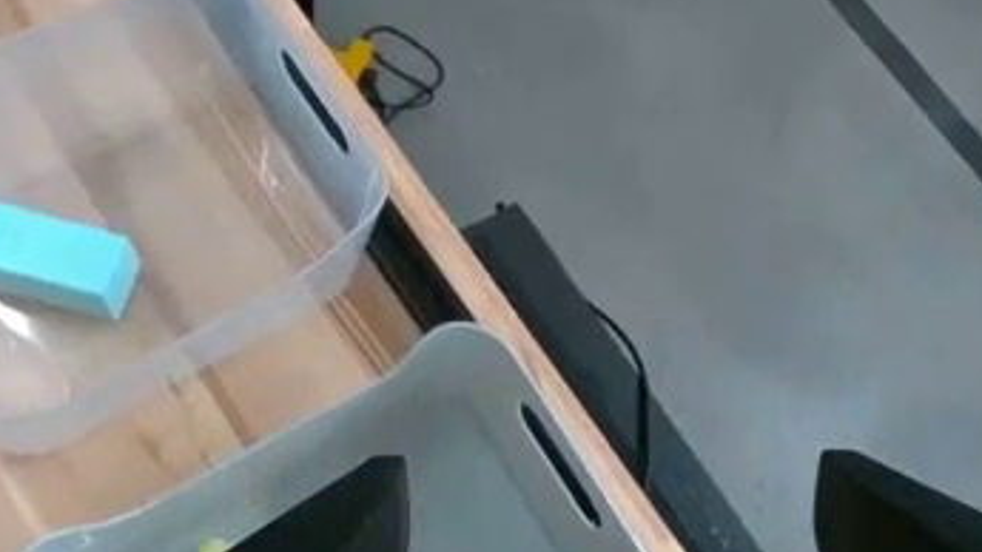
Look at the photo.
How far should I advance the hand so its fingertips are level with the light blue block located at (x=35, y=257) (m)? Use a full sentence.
In the gripper's forward direction, the gap from the tips to the light blue block located at (x=35, y=257) measures 0.272 m.
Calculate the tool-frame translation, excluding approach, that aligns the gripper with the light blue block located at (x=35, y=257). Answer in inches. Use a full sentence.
In the gripper's frame, pointing the fingers straight at the light blue block located at (x=35, y=257) calls for a shift of 8.6 in left and 1.9 in down.
